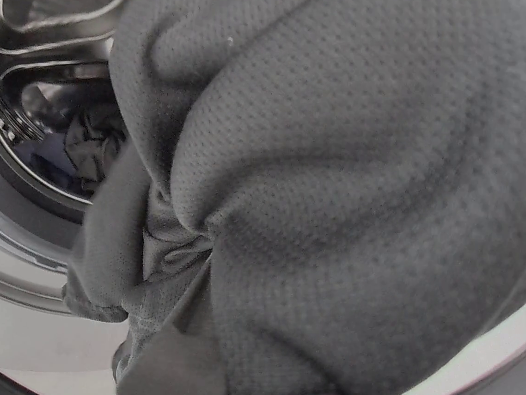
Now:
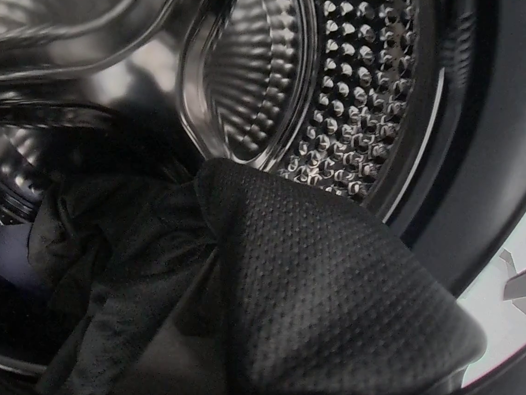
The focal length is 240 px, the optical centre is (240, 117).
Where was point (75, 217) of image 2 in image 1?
[94, 125]
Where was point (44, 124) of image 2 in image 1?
[74, 78]
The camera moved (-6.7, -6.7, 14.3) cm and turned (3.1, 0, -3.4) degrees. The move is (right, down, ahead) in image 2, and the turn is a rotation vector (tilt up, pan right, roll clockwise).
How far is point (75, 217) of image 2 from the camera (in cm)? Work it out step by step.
In image 1: (94, 125)
Lens distortion: too large to triangulate
Depth ≈ 14.9 cm
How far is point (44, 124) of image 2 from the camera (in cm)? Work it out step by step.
In image 1: (74, 78)
Lens distortion: too large to triangulate
Depth ≈ 19.8 cm
